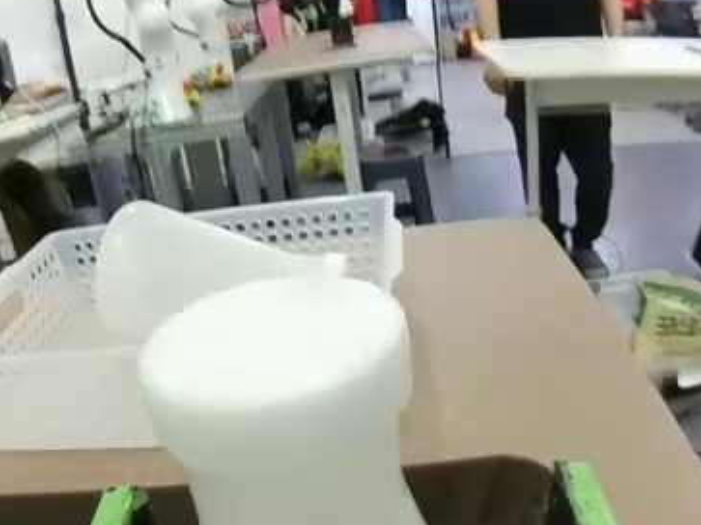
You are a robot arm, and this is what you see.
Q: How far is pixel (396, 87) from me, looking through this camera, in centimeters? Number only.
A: 472.7
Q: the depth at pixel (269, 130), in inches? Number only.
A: 100.1
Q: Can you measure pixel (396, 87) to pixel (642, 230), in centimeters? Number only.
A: 240.4
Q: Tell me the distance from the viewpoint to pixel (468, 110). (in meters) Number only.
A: 4.327
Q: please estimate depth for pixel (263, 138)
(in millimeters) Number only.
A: 2417
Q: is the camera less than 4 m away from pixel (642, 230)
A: yes
